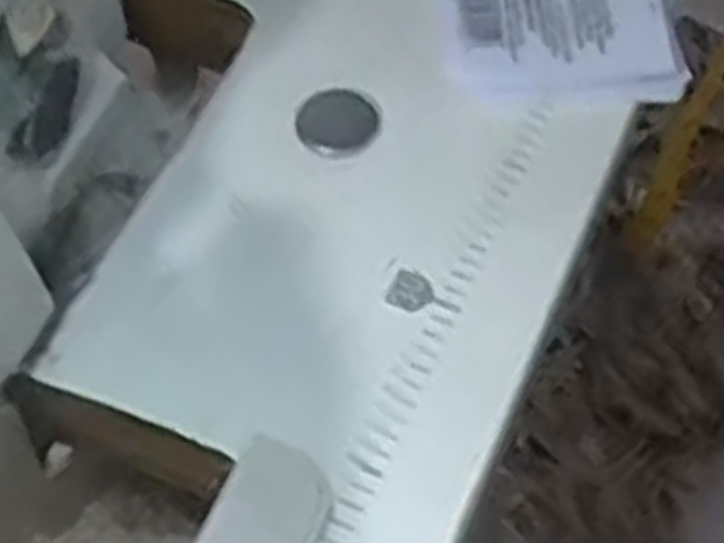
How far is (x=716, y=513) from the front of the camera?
73.2 cm

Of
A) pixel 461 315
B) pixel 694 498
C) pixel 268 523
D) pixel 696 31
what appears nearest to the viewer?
pixel 268 523

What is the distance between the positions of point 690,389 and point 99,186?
46.9 centimetres

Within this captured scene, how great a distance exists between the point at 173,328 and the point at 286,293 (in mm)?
30

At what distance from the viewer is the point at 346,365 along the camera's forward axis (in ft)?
1.034

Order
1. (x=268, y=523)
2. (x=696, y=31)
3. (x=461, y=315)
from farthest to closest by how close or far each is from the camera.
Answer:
(x=696, y=31) > (x=461, y=315) > (x=268, y=523)

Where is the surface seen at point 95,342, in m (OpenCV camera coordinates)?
(-0.066, 0.017, 0.317)

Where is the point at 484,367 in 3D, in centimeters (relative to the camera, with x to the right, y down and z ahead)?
(3.1, 2.4, 31.6)

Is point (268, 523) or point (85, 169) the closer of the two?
point (268, 523)

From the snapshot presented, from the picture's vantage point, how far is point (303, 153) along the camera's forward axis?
1.147 ft

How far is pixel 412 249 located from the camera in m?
0.333

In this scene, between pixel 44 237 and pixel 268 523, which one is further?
pixel 44 237

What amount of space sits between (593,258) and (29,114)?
1.469ft

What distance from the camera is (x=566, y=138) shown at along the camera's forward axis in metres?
0.345

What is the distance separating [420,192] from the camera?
0.342m

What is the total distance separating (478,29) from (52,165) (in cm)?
12.1

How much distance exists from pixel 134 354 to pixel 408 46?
0.117 metres

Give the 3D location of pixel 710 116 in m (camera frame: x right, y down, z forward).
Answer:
(0.191, -0.085, 0.683)

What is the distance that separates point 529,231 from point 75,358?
121 millimetres

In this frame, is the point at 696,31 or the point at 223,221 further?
the point at 696,31

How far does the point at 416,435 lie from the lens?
30.4cm

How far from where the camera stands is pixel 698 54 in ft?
2.220

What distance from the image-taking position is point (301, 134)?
0.352 metres
